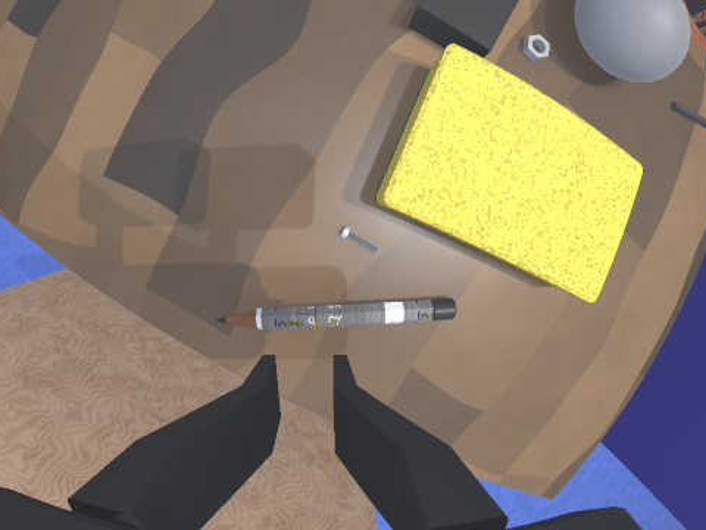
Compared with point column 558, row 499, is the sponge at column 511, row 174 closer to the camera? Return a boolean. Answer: True
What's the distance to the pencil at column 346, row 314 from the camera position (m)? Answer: Roughly 0.179 m from the viewpoint.
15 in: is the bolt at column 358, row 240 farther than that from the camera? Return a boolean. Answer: False
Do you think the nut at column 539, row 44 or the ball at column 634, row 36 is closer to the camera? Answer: I'd say the ball.
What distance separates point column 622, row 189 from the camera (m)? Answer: Roughly 0.148 m.
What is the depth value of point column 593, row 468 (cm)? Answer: About 136.0 cm from the camera.
